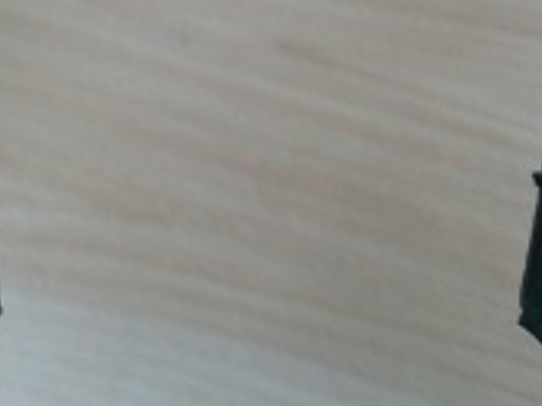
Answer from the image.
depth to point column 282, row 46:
0.264 m.
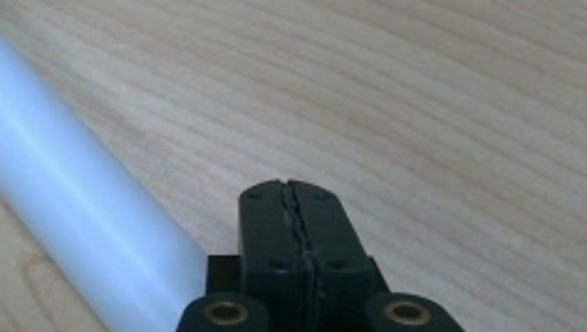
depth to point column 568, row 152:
0.144 m.
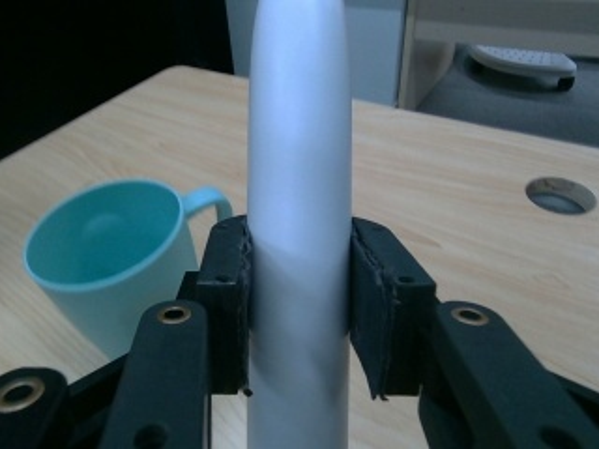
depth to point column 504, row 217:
0.343 m.
